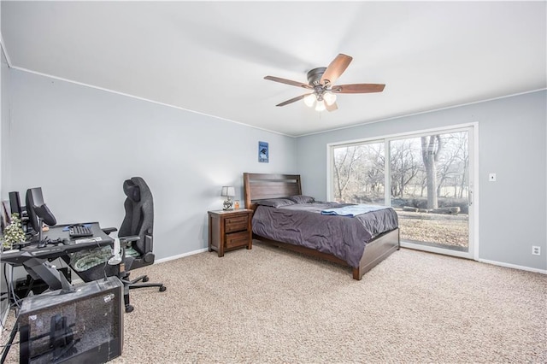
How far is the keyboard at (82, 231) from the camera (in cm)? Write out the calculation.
Opposite edges: (69, 231), (92, 230)
Real span ≈ 20.2 cm
Apparent span = √((92 − 69)² + (231 − 230)²) = 23 px
Focal length ≈ 230 px
Distance = focal length × real span / apparent span = 230 × 20.2 / 23 = 202.0 cm
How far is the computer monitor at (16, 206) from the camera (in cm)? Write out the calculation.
Opposite edges: (15, 191), (19, 218)
Real span ≈ 23.0 cm
Apparent span = √((19 − 15)² + (218 − 191)²) = 27 px
Distance = focal length × real span / apparent span = 230 × 23.0 / 27 = 195.9 cm
